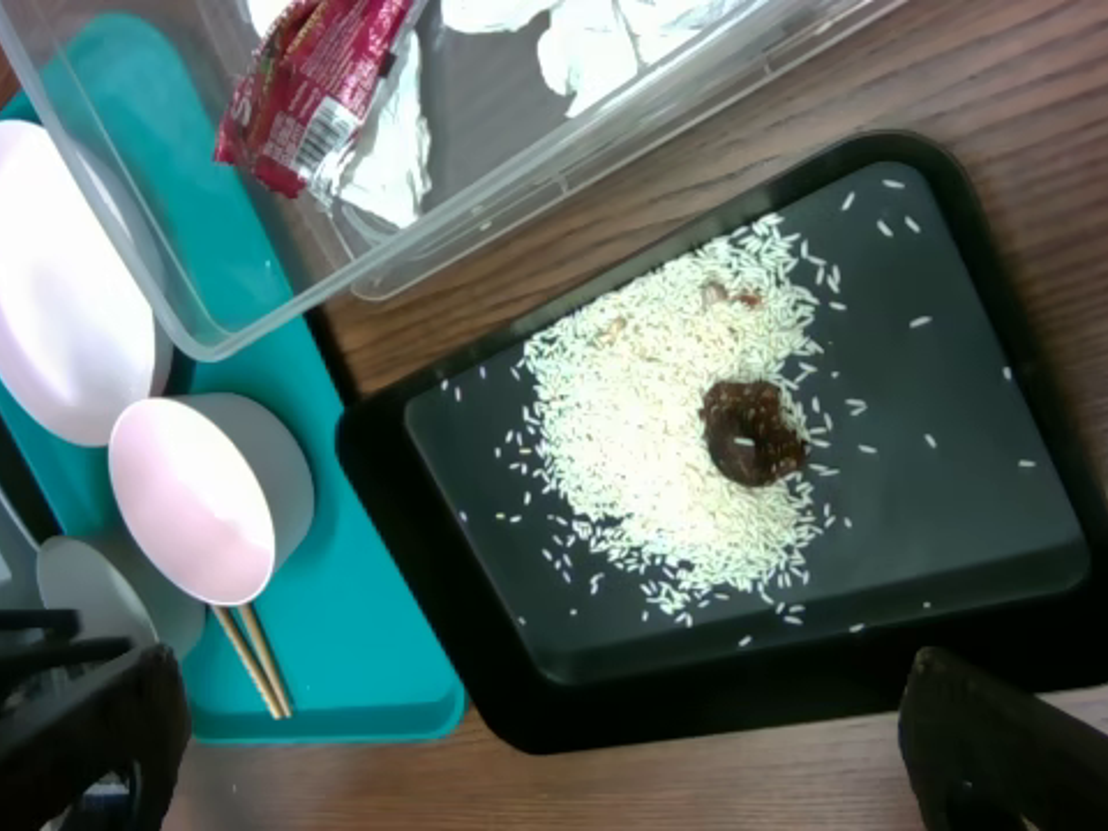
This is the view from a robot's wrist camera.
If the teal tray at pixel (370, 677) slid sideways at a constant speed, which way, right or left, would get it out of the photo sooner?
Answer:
left
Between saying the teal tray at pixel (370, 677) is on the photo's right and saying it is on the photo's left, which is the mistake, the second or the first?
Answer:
the first
